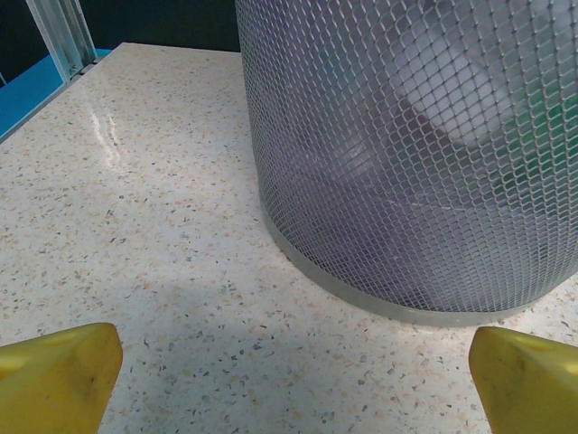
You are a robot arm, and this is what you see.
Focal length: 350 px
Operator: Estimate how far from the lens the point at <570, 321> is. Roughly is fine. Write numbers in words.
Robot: One hundred ninety-three millimetres
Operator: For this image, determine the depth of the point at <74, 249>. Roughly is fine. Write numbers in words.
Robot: Two hundred fourteen millimetres
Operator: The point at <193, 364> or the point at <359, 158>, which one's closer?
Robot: The point at <359, 158>
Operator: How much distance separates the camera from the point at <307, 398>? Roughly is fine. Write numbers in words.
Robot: One hundred sixty-one millimetres
